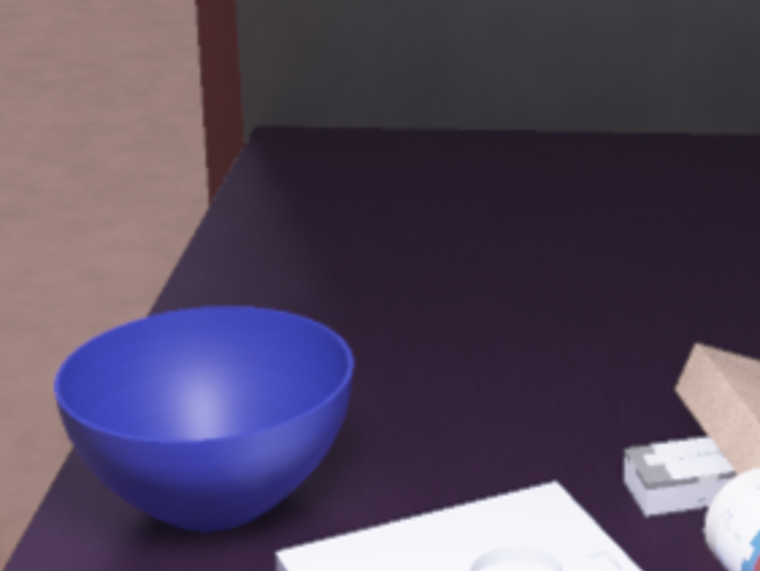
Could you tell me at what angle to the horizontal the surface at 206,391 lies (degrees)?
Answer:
57
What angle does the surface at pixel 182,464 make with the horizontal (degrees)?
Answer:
80
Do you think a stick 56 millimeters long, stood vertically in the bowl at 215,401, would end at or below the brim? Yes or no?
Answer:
yes
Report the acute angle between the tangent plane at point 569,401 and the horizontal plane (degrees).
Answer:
0
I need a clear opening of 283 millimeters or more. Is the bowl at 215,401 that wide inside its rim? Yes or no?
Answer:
no
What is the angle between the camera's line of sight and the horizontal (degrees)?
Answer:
25
